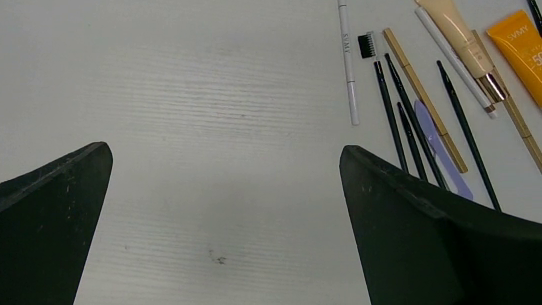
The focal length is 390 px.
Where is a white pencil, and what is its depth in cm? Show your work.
Location: (420, 11)
Edge pixels: (417, 8), (495, 117)
Size in the image = √((495 − 417)² + (117 − 8)²) = 134 px
Actual size ≈ 12.6 cm
Depth = focal length × actual size / size in the image = 390 × 12.6 / 134 = 36.7 cm
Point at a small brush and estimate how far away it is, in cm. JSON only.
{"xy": [367, 43], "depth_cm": 36.9}
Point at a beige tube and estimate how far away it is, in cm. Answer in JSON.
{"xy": [436, 0], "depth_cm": 37.0}
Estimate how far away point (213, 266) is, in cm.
34.3
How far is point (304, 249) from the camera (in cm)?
34.8
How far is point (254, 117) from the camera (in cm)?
35.9
